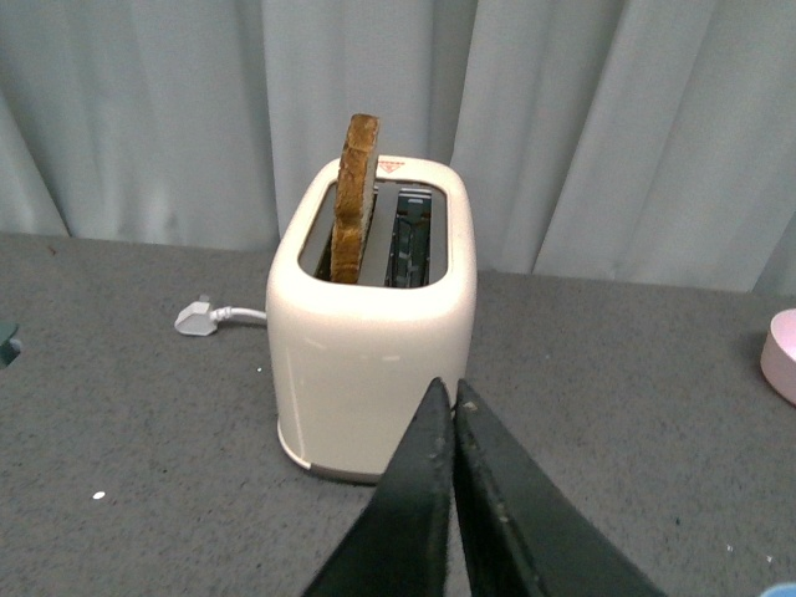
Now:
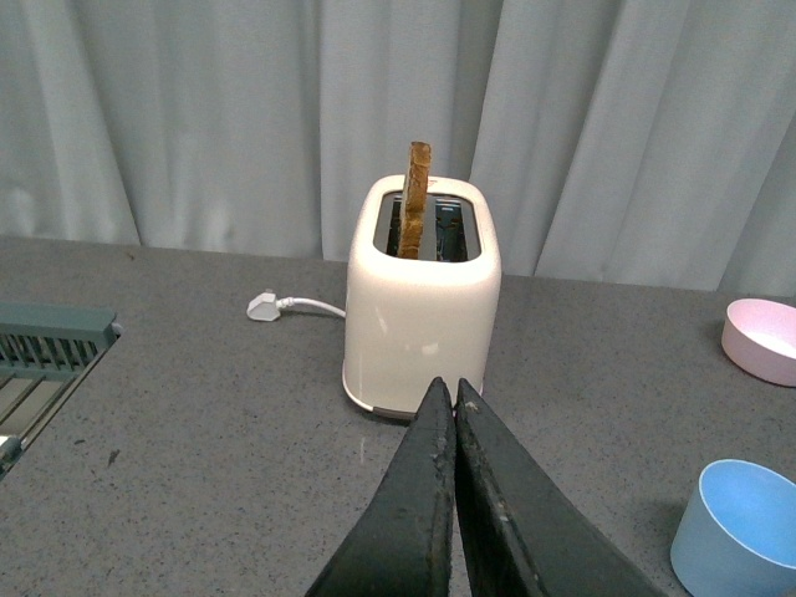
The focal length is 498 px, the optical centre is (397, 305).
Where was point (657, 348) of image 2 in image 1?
[679, 371]
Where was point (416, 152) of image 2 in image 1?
[354, 130]
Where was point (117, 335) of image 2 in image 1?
[16, 353]
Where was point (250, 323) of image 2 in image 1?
[180, 339]
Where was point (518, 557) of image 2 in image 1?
on the gripper
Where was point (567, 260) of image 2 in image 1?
[572, 256]
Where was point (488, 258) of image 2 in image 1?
[456, 278]
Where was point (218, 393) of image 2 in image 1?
[123, 437]
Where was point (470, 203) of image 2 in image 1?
[444, 194]
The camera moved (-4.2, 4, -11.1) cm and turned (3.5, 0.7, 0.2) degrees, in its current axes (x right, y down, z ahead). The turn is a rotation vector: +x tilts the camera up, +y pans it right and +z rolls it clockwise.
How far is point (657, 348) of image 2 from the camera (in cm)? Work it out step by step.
In image 1: (679, 371)
Lens distortion: small
With the camera's turn undone = (679, 371) rotated by (-3.5, -0.7, -0.2) degrees = (674, 401)
Disparity in y = 401 − 348 = 53 px
Pixels from centre = 401 − 305 = 96 px
Depth = (focal length × move down − pixels from centre × move ahead) / disparity = (498 × 4 − 96 × (-11.1)) / 53 = (1992 − (-1065.6)) / 53 = 3057.6 / 53 = 57.7 cm
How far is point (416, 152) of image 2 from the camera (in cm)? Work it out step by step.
In image 1: (354, 130)
Lens distortion: small
With the camera's turn undone = (354, 130) rotated by (-3.5, -0.7, -0.2) degrees = (348, 163)
Disparity in x = 348 − 416 = -68 px
Pixels from centre = 348 − 397 = -49 px
Depth = (focal length × move right − pixels from centre × move ahead) / disparity = (498 × (-4.2) − (-49) × (-11.1)) / (-68) = (-2091.6 − 543.9) / (-68) = -2635.5 / (-68) = 38.8 cm
